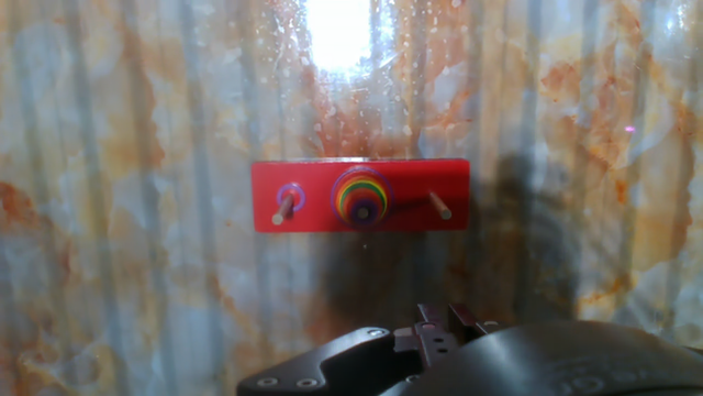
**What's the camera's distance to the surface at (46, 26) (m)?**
It's 0.389 m away.

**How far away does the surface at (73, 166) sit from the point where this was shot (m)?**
Roughly 0.412 m.

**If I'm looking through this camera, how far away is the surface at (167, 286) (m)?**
It's roughly 0.435 m from the lens.

